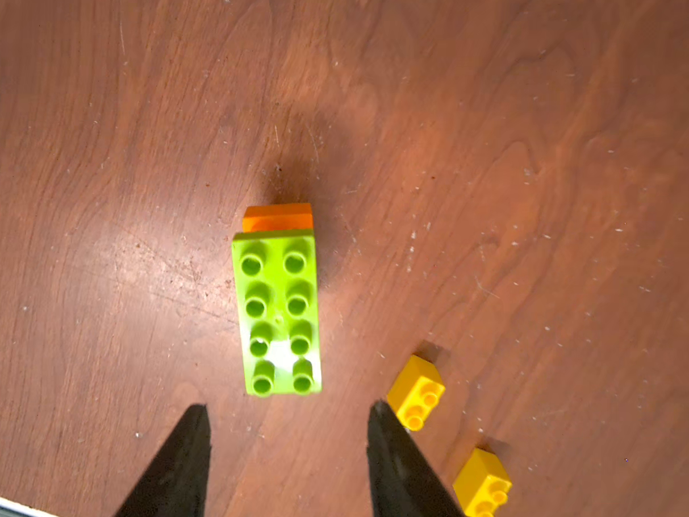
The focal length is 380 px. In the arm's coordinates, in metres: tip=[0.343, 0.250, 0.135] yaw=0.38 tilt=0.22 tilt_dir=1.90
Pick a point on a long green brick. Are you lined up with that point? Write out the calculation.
Long green brick: pixel (274, 257)
Going straight down, the gripper lands at: (293, 314)
Gap right in the picture ≈ -0.007 m
Gap up in the picture ≈ 0.021 m
Picture right, in the arm's axes = (cos(yaw), sin(yaw)) = (cos(0.38), sin(0.38)) = (0.929, 0.371)
Picture up, in the arm's axes = (-sin(yaw), cos(yaw)) = (-0.371, 0.929)
Move = gap right * picture right + gap up * picture up = -0.007 * (0.929, 0.371) + 0.021 * (-0.371, 0.929) = (-0.014, 0.017) m
Goal = tip + move = (0.343, 0.250) + (-0.014, 0.017) = (0.329, 0.267) m
Distance to move = sqrt((-0.014)^2 + 0.017^2) = 0.022 m
Lined up (within 0.02 m)? 0.022 >= 0.02, so no
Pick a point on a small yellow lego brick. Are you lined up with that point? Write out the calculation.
Small yellow lego brick: pixel (418, 388)
Going straight down, the gripper lands at: (293, 314)
Gap right in the picture ≈ 0.071 m
Gap up in the picture ≈ -0.069 m
Picture right, in the arm's axes = (cos(yaw), sin(yaw)) = (cos(0.38), sin(0.38)) = (0.929, 0.371)
Picture up, in the arm's axes = (-sin(yaw), cos(yaw)) = (-0.371, 0.929)
Move = gap right * picture right + gap up * picture up = 0.071 * (0.929, 0.371) + (-0.069) * (-0.371, 0.929) = (0.092, -0.038) m
Goal = tip + move = (0.343, 0.250) + (0.092, -0.038) = (0.435, 0.212) m
Distance to move = sqrt(0.092^2 + (-0.038)^2) = 0.100 m
Lined up (within 0.02 m)? 0.100 >= 0.02, so no
